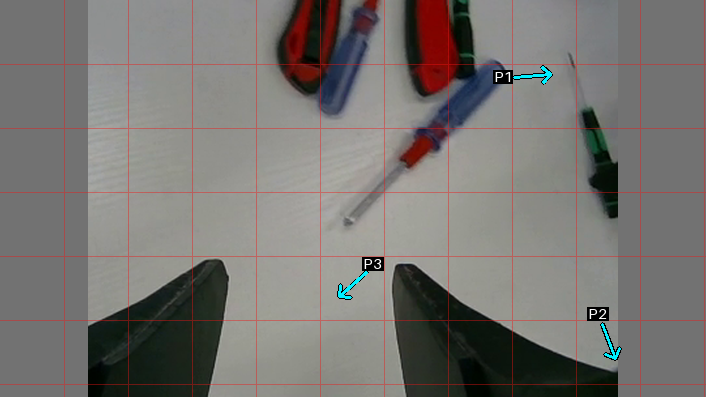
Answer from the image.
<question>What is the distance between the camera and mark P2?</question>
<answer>17.4 inches</answer>
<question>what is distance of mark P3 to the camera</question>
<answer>14.0 inches</answer>
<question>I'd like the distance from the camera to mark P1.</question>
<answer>17.6 inches</answer>
